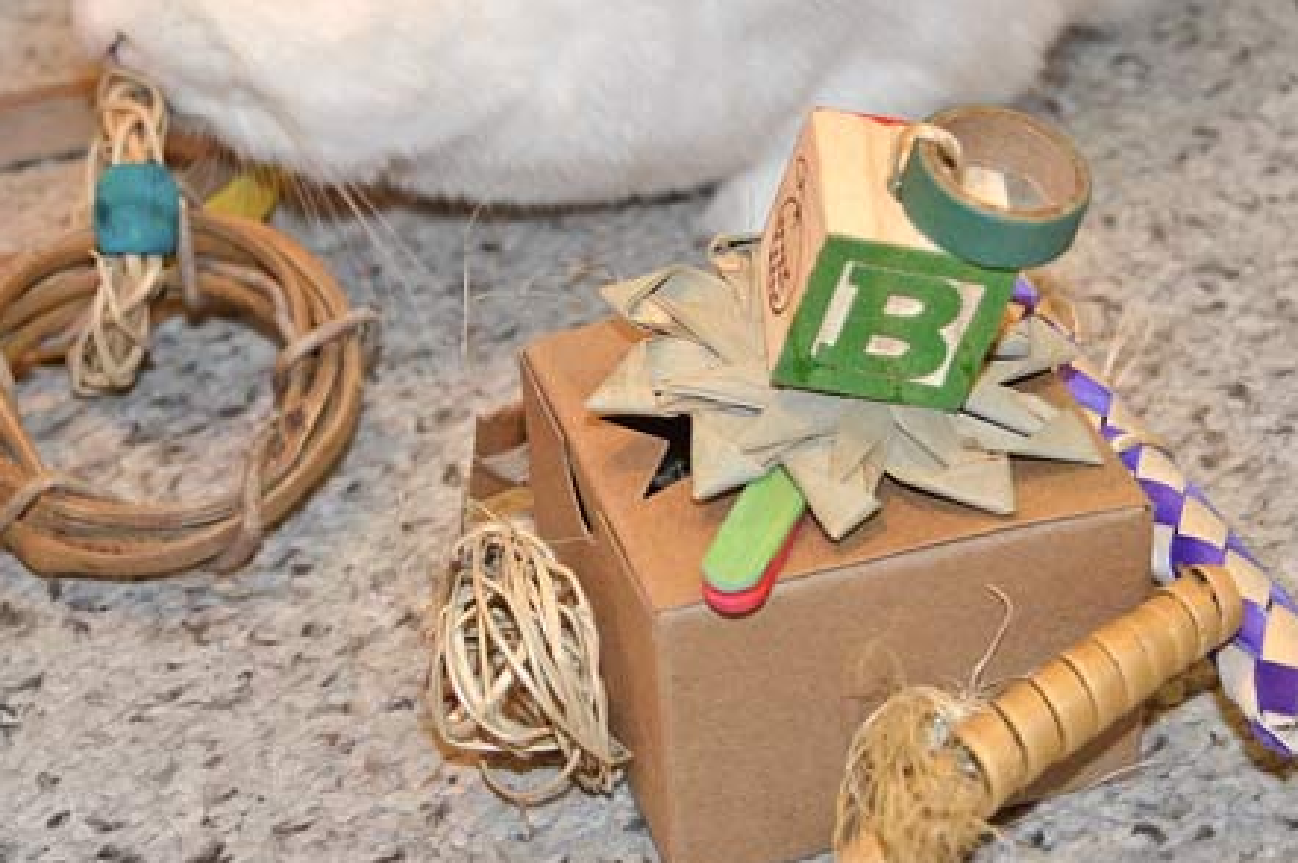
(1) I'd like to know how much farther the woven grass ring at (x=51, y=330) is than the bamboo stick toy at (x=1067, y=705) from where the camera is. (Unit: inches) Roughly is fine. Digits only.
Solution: 6
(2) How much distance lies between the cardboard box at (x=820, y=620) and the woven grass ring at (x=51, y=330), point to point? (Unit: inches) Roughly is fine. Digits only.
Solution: 8
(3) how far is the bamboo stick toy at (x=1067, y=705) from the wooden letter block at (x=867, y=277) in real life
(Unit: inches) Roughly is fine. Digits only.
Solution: 3
